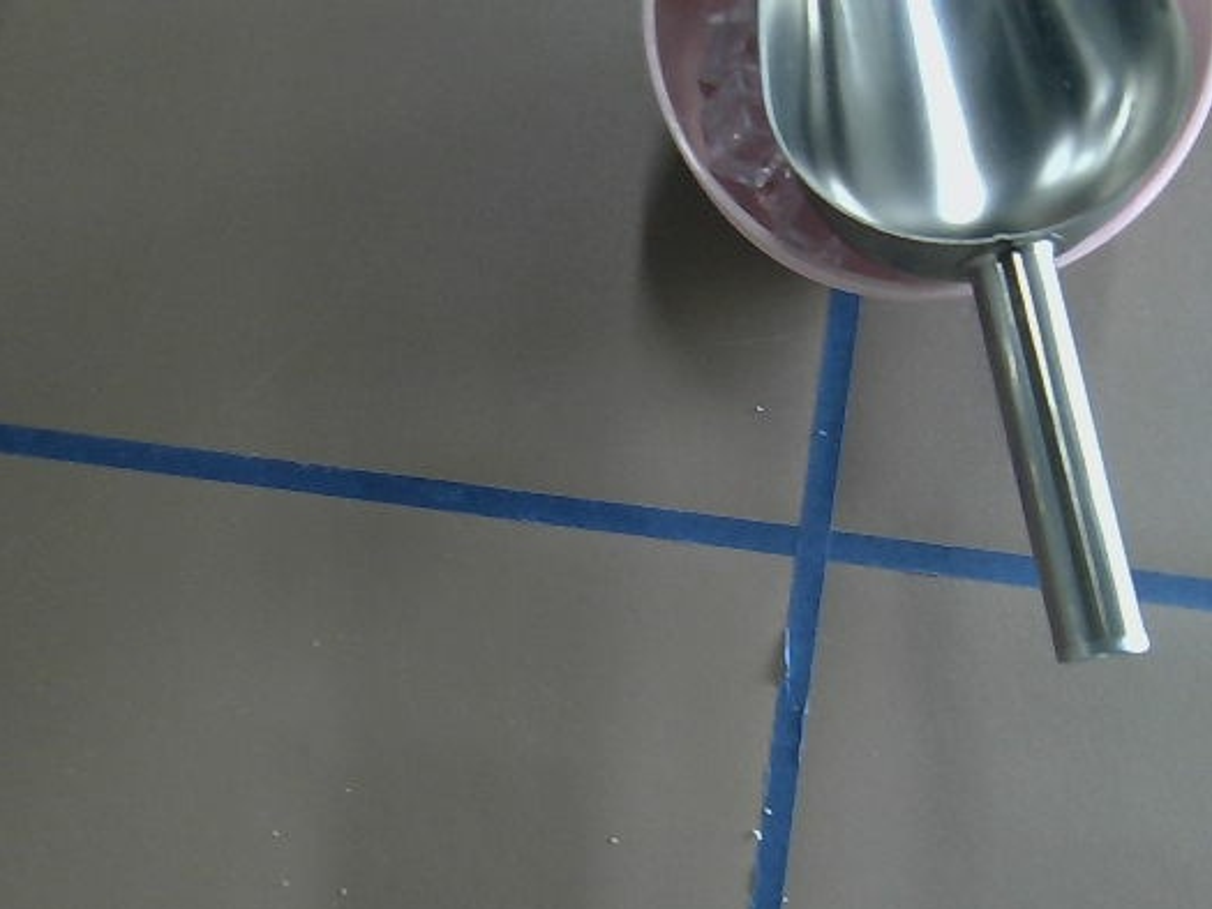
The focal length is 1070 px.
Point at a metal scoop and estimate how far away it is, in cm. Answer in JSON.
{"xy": [970, 137], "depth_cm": 26.1}
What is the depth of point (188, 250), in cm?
36.1
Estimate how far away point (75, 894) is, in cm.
36.0
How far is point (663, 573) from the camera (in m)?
0.349
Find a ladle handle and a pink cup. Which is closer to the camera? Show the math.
Ladle handle: pixel (1088, 587), depth ≈ 23.1 cm
Pink cup: pixel (666, 44), depth ≈ 29.3 cm
Depths: 23.1 < 29.3
Closer to the camera: ladle handle
